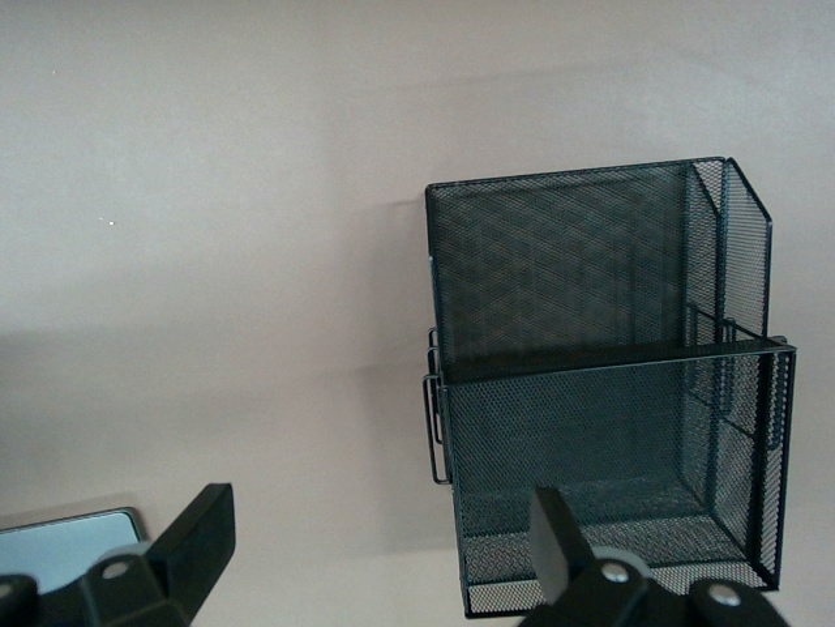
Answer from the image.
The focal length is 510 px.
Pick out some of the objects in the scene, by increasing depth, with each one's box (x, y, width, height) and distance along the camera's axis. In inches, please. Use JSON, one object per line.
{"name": "black wire mesh basket", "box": [424, 158, 372, 459], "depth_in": 19.5}
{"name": "smartphone", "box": [0, 508, 146, 85], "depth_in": 21.4}

